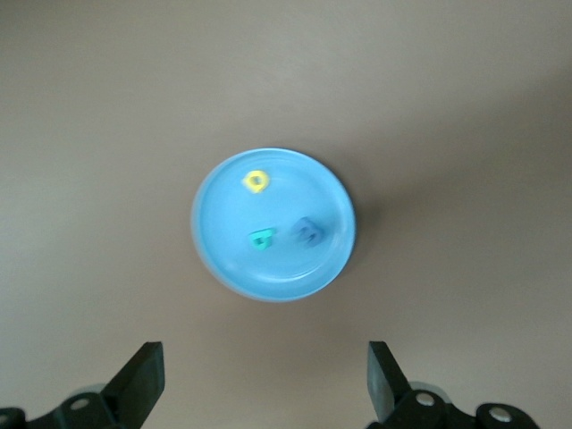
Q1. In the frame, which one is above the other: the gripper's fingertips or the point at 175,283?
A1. the point at 175,283

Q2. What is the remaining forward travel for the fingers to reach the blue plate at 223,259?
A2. 288mm

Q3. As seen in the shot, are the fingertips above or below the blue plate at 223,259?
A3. below

